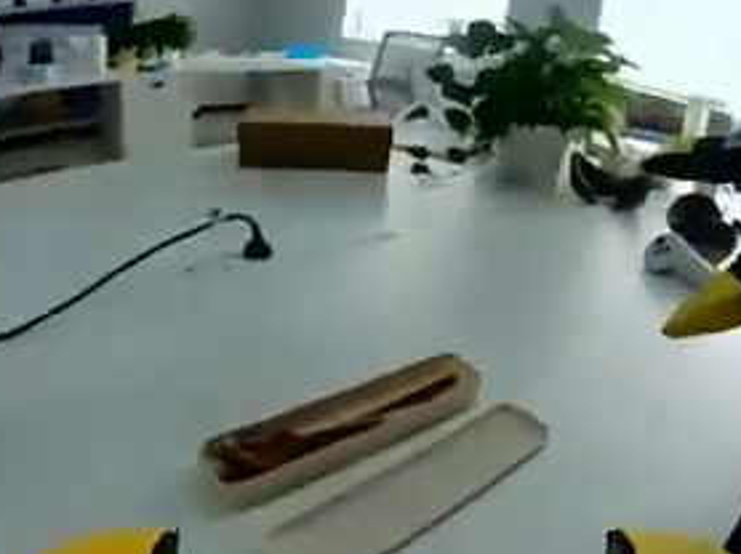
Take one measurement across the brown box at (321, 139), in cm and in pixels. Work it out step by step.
Real size ≈ 29.3 cm
Edge pixels: (238, 137), (390, 141)
Size in pixels = √((390 - 238)² + (141 - 137)²) = 152 px
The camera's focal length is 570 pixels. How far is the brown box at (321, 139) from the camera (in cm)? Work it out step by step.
Depth = focal length × real size / size in pixels = 570 × 29.3 / 152 = 109.9 cm
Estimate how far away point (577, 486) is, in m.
0.39
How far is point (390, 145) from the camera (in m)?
1.08
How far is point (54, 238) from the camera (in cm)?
69.5
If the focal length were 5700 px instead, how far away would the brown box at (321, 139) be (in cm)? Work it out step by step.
Depth = focal length × real size / size in pixels = 5700 × 29.3 / 152 = 1098.8 cm
